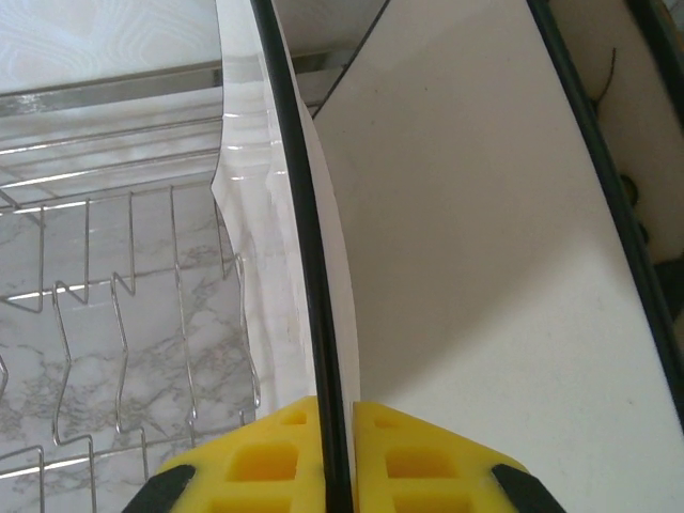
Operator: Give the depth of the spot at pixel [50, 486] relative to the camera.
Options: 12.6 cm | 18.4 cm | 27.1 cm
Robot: 27.1 cm
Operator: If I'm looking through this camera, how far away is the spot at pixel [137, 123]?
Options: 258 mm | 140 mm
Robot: 258 mm
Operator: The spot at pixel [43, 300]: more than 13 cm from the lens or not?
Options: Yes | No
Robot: Yes
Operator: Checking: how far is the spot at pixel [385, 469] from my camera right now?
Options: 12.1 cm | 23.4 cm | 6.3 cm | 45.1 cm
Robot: 6.3 cm
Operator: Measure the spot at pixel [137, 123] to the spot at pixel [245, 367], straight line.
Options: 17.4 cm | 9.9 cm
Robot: 17.4 cm
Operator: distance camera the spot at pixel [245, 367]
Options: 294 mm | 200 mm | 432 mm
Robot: 294 mm
